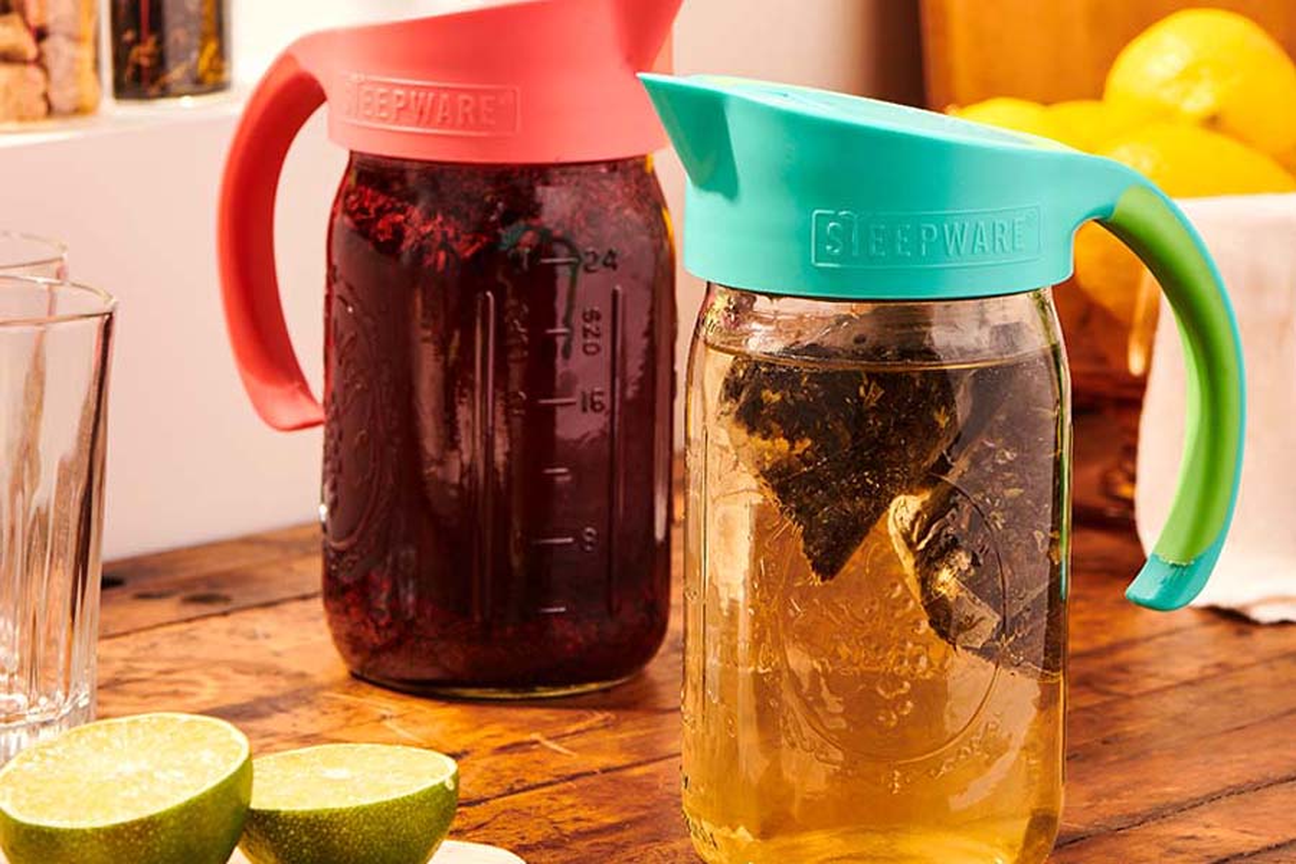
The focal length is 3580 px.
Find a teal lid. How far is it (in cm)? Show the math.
Pixel: (954, 244)
Edge pixels: (647, 75), (1243, 412)
Span in pixels = √((1243 - 647)² + (412 - 75)²) = 685 px
True span ≈ 16.6 cm
Distance = focal length × true span / span in pixels = 3580 × 16.6 / 685 = 86.8 cm
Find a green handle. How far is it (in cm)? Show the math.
Pixel: (1204, 396)
Edge pixels: (1164, 195), (1198, 592)
Span in pixels = √((1198 - 1164)² + (592 - 195)²) = 398 px
True span ≈ 10.1 cm
Distance = focal length × true span / span in pixels = 3580 × 10.1 / 398 = 90.8 cm
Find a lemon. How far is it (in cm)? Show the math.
Pixel: (1011, 115)
Edge pixels: (952, 107), (1062, 130)
Span in pixels = √((1062 - 952)² + (130 - 107)²) = 112 px
True span ≈ 3.9 cm
Distance = focal length × true span / span in pixels = 3580 × 3.9 / 112 = 124.7 cm
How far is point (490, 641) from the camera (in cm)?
104.8
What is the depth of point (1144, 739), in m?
1.040
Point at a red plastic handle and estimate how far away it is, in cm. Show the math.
Pixel: (259, 246)
Edge pixels: (265, 419), (280, 56)
Span in pixels = √((280 - 265)² + (419 - 56)²) = 363 px
True span ≈ 10.9 cm
Distance = focal length × true span / span in pixels = 3580 × 10.9 / 363 = 107.5 cm
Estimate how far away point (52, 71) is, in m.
1.178
